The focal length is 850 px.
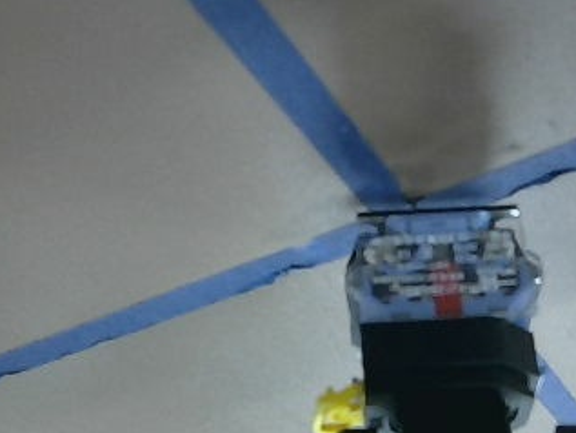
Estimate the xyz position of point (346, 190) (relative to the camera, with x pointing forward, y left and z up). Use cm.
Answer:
(18.0, -1.2, 0.6)

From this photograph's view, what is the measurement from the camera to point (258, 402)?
25.8cm

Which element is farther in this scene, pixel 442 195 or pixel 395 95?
pixel 442 195

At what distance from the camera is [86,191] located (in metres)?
0.182

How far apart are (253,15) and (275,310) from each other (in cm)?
9.1

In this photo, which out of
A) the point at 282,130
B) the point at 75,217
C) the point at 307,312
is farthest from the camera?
the point at 307,312

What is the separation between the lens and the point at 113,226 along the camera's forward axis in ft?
0.625

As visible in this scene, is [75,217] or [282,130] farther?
[75,217]

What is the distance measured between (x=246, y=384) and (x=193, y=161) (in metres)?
0.095

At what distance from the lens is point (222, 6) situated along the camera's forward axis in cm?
14.4

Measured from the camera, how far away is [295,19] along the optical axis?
0.479ft

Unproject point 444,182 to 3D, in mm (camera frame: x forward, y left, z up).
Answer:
(178, -33, 7)

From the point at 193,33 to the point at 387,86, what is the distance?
36 mm

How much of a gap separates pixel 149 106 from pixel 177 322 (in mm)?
75

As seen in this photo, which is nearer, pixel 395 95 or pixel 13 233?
pixel 395 95

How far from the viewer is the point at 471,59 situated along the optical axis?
151 mm

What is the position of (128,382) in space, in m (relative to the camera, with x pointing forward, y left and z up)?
(0.247, 0.045, -0.047)

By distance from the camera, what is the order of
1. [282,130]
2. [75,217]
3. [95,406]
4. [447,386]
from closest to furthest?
[447,386], [282,130], [75,217], [95,406]

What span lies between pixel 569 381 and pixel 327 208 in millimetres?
113

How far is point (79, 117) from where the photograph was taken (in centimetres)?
16.5

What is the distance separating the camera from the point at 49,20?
14.8 cm

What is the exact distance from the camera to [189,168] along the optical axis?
0.176 meters
